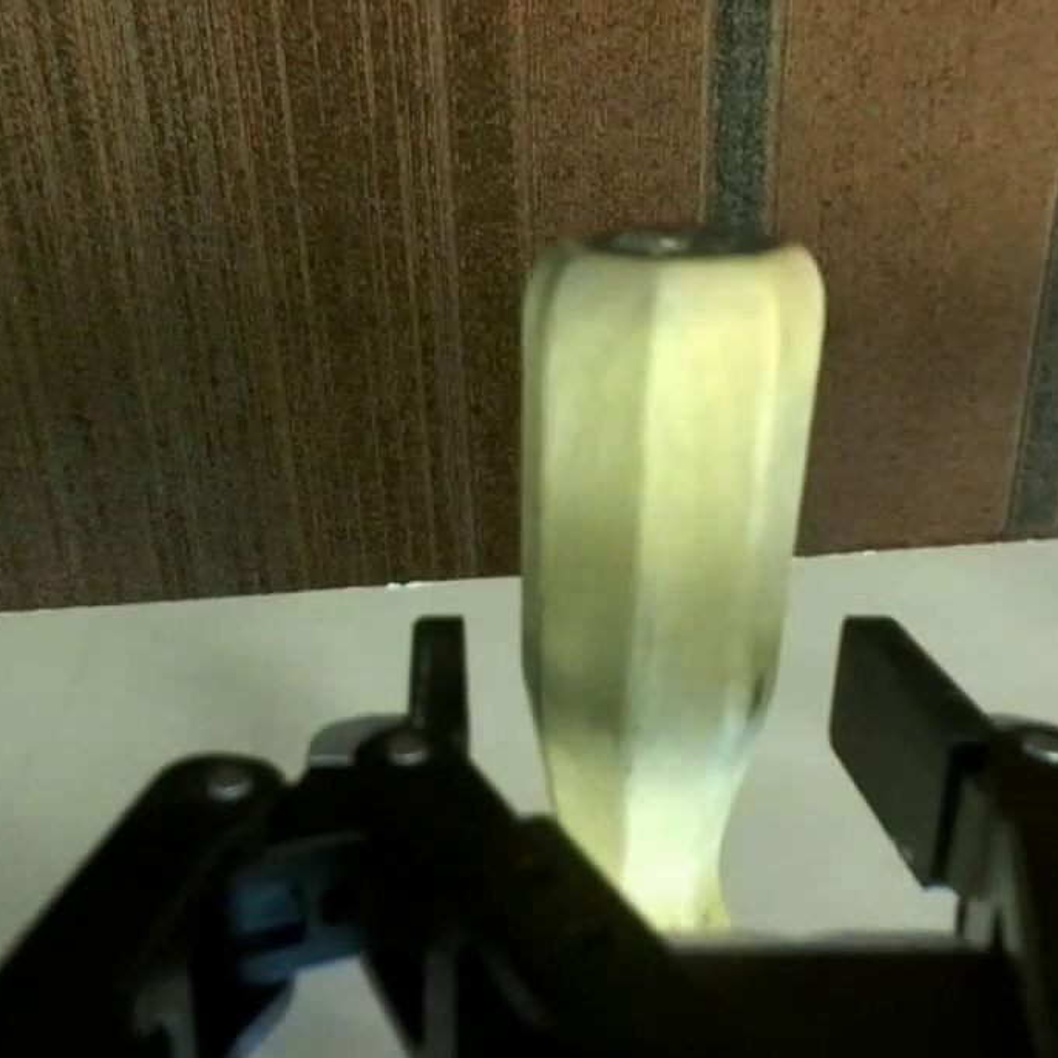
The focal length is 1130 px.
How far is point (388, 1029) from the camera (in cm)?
23.5
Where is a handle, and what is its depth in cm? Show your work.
Location: (674, 510)
Endpoints: (522, 564), (788, 590)
Span in the image = √((788 − 522)² + (590 − 564)²) = 267 px
True span ≈ 3.2 cm
Distance = focal length × true span / span in the image = 1130 × 3.2 / 267 = 13.5 cm
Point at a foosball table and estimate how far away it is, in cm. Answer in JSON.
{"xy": [64, 742], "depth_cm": 33.4}
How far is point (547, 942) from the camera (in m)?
0.087
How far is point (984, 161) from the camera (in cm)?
94.9
